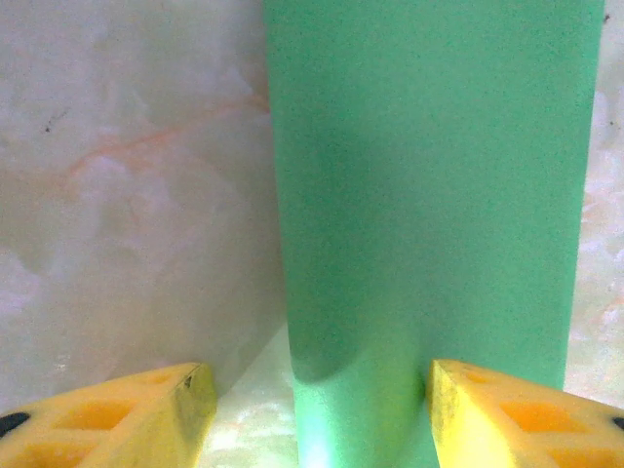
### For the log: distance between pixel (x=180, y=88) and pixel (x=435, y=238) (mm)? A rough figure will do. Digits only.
71

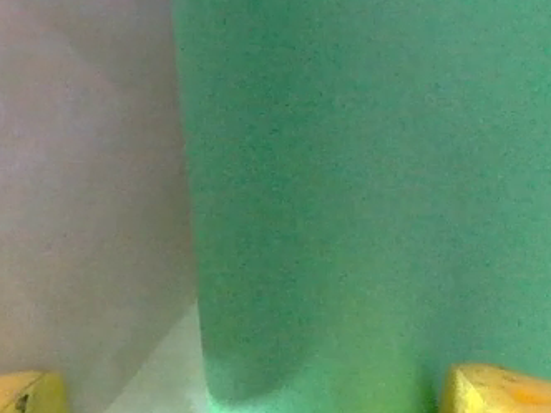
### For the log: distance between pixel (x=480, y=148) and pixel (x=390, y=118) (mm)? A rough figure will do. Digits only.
15

